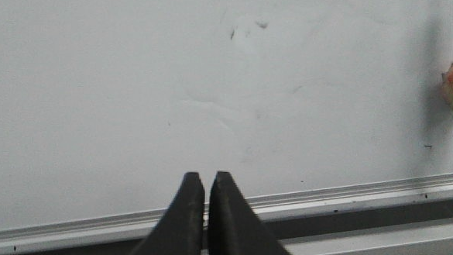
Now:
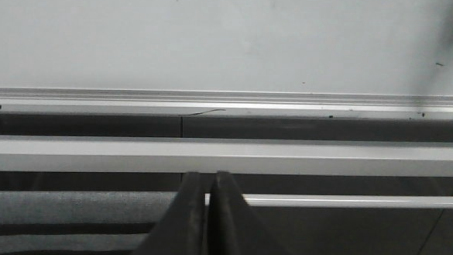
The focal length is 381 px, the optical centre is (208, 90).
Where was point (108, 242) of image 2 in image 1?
out of view
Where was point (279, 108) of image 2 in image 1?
[284, 209]
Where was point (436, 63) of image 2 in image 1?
[424, 145]
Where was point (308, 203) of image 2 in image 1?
out of view
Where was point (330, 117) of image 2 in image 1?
[335, 211]
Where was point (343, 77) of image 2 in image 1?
[339, 171]
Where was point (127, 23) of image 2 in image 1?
[126, 152]
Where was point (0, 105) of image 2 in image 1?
[14, 247]
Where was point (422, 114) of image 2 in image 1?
[425, 195]
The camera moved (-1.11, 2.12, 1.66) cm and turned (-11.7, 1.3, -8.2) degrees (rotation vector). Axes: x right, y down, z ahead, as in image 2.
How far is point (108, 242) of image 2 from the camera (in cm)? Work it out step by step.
Same point in image 1: out of view, so can't triangulate
Estimated depth ≈ 35.5 cm
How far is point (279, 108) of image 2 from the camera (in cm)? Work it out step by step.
Same point in image 1: (284, 209)
Lens distortion: small
With the camera's turn undone = (284, 209) rotated by (11.7, -1.3, 8.2) degrees = (260, 136)
Shift in y = 136 - 108 = 28 px
Pixels from centre = 136 - 90 = 46 px
Depth = (focal length × move down - pixels from centre × move ahead) / shift = (381 × 2.12 - 46 × 1.66) / 28 = (807.72 - 76.36) / 28 = 731.36 / 28 = 26.1 cm
